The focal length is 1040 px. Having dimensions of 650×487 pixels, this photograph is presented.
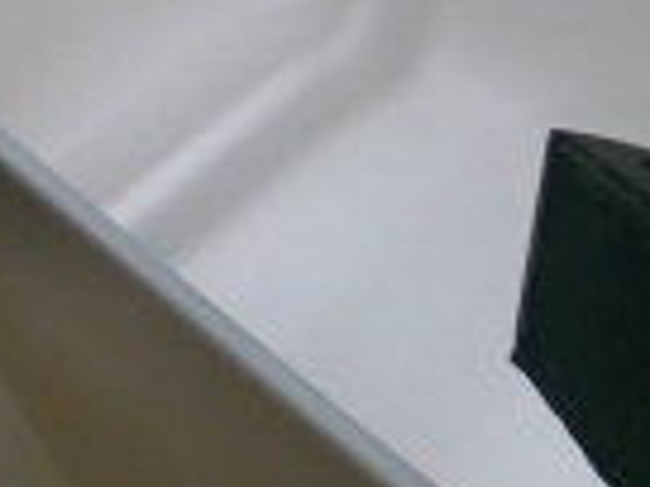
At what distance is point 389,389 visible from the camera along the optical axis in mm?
233

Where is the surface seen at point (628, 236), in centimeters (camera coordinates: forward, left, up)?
(9.8, -2.6, 0.1)

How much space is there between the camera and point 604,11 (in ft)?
0.883

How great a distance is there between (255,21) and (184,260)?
2.76 inches

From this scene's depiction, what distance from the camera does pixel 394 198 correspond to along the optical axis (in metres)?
0.260

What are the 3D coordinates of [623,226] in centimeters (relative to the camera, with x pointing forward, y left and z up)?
(9.9, -2.6, 0.1)

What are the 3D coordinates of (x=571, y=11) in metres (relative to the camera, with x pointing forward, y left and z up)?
(0.273, -0.060, 0.058)

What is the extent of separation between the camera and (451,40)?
0.284 meters

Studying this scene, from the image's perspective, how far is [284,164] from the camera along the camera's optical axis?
25.9 cm

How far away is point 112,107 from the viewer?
0.817ft

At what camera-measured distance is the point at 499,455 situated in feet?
0.748

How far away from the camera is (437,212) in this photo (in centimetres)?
26.0

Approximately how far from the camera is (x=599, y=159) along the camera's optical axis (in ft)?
0.343
